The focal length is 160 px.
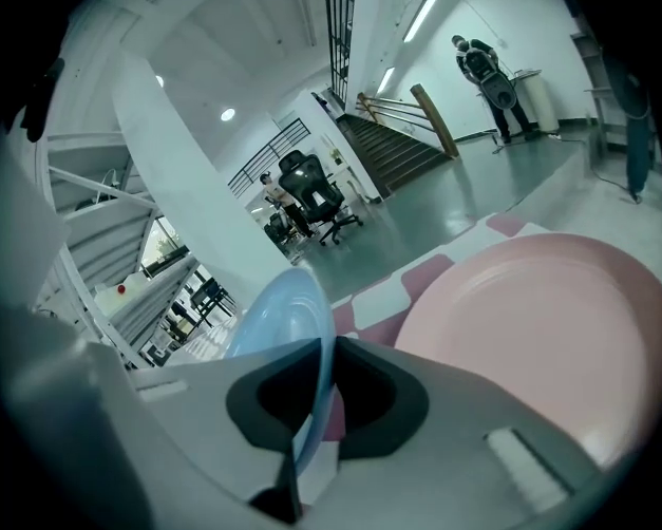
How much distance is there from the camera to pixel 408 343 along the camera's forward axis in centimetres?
12.7

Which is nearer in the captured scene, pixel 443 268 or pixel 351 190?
pixel 443 268

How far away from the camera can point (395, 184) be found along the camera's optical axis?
7.271 ft

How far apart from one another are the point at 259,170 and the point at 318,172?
17.691ft

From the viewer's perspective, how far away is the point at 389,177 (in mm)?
2363

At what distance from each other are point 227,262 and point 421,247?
1.045 metres

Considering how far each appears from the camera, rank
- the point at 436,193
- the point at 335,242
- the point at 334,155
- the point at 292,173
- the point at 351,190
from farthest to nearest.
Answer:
the point at 351,190, the point at 334,155, the point at 335,242, the point at 292,173, the point at 436,193

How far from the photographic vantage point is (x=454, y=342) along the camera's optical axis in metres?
0.120

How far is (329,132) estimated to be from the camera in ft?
6.723

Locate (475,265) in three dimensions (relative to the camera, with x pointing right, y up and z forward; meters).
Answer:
(0.155, -0.002, 0.136)

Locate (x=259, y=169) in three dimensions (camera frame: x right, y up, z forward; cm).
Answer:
(-284.5, 373.7, 539.5)

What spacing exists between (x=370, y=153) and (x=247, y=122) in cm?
543.3

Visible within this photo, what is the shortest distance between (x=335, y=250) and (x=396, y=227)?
0.739 meters

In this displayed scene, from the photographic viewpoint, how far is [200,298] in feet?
7.920

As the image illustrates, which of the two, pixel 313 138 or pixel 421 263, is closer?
pixel 421 263

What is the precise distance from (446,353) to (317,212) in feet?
5.900

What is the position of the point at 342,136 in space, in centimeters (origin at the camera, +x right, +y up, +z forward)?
(15.3, 178.0, 184.0)

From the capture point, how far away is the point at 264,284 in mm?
661

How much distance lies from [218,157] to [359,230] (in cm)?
713.5

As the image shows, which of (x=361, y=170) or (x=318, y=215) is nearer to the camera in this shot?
(x=318, y=215)

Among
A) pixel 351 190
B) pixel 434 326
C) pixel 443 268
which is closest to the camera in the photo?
pixel 434 326

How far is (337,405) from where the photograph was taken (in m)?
0.154

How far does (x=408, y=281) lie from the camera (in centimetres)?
23.4
